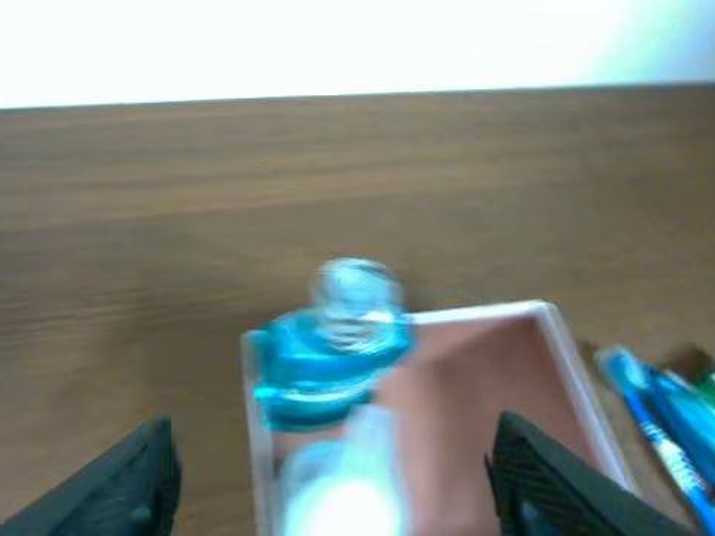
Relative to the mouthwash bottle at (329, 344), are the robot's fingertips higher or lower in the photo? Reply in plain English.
In the photo, the robot's fingertips appear lower than the mouthwash bottle at (329, 344).
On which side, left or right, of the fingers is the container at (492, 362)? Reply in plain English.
Relative to my fingers, the container at (492, 362) is on my right.
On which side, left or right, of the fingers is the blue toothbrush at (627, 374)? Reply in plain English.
Relative to my fingers, the blue toothbrush at (627, 374) is on my right.
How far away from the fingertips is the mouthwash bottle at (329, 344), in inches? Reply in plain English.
From the fingertips, the distance to the mouthwash bottle at (329, 344) comes to 5 inches.
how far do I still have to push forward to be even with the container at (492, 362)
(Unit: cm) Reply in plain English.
Looking down the gripper's axis, the fingertips are behind the container at (492, 362) by 24 centimeters.
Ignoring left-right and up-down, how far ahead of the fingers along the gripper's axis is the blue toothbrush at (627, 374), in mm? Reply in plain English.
The forward offset of the blue toothbrush at (627, 374) from the gripper's fingertips along the gripper's pointing direction is 236 millimeters.
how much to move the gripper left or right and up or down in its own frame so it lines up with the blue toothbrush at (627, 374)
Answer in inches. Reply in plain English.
To line the gripper up with the blue toothbrush at (627, 374) in its own frame, it should move 9 inches right and 7 inches down.
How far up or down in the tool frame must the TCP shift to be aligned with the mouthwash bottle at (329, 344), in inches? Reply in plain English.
For the arm to point straight at the mouthwash bottle at (329, 344), its up/down shift in the end effector's frame is 2 inches down.
